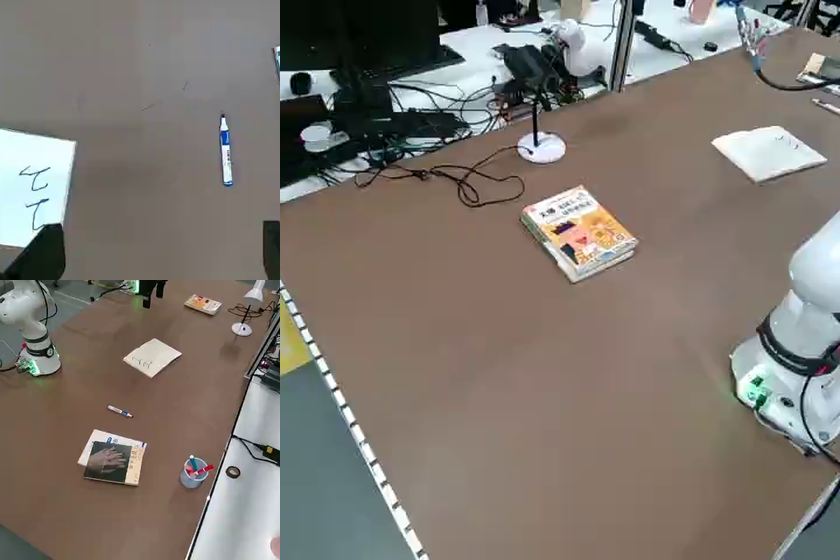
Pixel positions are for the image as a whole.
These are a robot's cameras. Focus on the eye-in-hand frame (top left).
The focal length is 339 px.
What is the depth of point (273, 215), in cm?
65.6
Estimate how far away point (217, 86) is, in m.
0.634
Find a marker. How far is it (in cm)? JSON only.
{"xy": [226, 151], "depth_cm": 63.5}
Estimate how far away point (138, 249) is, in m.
0.650
